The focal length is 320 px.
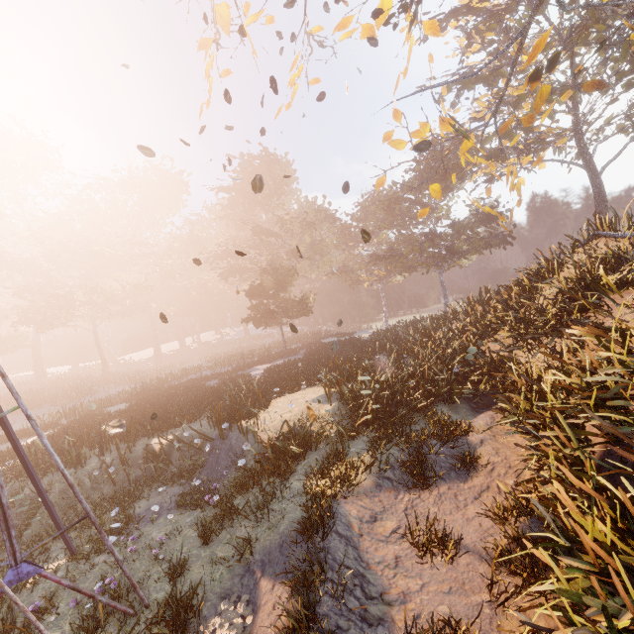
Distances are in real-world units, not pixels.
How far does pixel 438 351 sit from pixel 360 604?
924 cm

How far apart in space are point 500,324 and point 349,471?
863 centimetres

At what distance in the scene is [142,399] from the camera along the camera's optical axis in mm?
24031

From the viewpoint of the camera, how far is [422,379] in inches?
440

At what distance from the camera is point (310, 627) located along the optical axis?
4.66 meters

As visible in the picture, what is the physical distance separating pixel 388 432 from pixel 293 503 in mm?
3673

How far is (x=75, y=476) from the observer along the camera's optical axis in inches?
437

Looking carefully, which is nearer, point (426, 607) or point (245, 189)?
point (426, 607)

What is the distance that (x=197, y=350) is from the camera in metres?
72.5

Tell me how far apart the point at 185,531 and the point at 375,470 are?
5096 mm

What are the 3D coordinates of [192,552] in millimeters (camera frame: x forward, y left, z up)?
(7184, 2817, -5332)

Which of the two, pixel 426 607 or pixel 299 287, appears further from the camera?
pixel 299 287

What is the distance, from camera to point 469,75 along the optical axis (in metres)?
9.66

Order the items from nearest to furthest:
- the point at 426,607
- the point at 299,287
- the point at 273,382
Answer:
the point at 426,607
the point at 273,382
the point at 299,287

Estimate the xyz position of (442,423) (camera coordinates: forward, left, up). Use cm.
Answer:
(975, -385, -328)

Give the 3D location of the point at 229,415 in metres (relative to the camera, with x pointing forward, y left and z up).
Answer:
(12.35, 3.42, -3.84)

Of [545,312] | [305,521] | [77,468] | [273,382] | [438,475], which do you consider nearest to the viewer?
[305,521]

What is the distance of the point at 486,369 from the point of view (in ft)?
36.3

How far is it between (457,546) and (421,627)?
174cm

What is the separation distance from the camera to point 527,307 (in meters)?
11.9

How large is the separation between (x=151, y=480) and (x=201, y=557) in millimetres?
6187

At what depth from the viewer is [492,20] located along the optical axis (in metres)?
26.0
